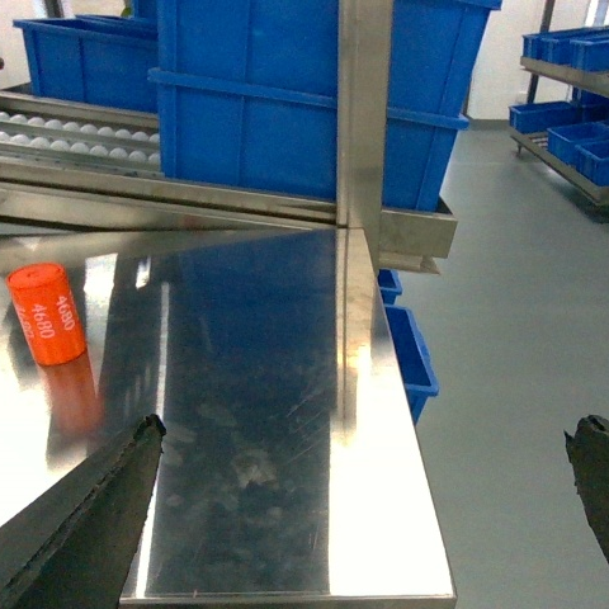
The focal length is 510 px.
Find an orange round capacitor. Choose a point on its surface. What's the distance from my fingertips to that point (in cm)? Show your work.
Where the fingertips would meet: at (362, 431), depth ≈ 10.1 cm
Orange round capacitor: at (38, 286), depth ≈ 42.4 cm
Ahead = object depth − fingertip depth = 42.4 − 10.1 = 32.3 cm
Right of the fingertips ≈ -24.4 cm
Down from the fingertips ≈ -4.9 cm
Distance = √(ahead² + right² + down²) = √(32.3² + (-24.4)² + (-4.9)²) = 40.8 cm
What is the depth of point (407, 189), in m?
0.809
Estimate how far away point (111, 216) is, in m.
0.749
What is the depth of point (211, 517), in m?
0.320
